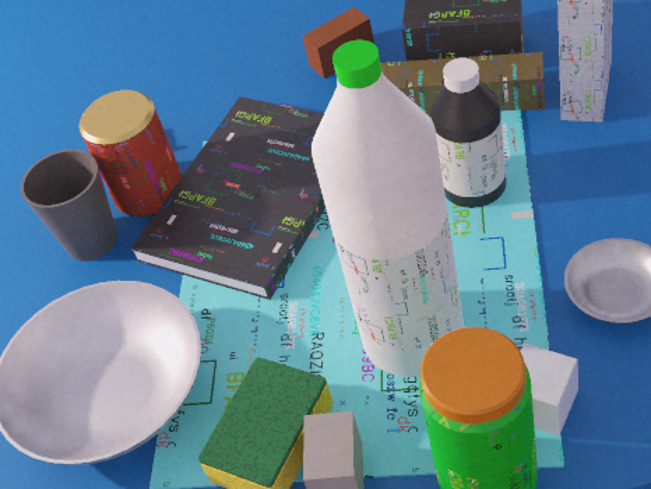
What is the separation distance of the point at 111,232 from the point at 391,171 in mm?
416

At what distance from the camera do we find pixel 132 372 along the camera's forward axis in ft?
3.120

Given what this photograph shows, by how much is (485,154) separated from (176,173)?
1.028 feet

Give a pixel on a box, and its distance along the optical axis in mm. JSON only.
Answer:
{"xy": [463, 21], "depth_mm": 1083}

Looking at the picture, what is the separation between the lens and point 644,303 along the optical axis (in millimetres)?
903

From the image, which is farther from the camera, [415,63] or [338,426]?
[415,63]

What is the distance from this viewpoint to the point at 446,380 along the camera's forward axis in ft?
2.344

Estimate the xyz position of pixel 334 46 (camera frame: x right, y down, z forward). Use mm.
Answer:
(10, -211, 1149)

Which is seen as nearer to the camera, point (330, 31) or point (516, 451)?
point (516, 451)

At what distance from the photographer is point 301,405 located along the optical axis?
0.856 metres

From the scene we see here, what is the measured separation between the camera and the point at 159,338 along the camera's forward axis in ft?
3.149

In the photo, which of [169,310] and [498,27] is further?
[498,27]

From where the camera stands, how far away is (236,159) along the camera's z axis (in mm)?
1081

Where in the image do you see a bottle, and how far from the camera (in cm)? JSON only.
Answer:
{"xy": [387, 213], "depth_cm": 74.6}

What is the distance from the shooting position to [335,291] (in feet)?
3.193

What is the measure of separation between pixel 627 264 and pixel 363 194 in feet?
1.018

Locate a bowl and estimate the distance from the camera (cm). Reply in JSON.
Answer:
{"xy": [97, 373], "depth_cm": 95.7}

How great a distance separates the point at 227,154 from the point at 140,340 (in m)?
0.224

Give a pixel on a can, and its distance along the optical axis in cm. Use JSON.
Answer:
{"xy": [130, 151], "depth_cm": 101.1}

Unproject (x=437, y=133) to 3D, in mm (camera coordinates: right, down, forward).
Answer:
(100, -98, 955)

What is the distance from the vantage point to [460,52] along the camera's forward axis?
3.634 ft
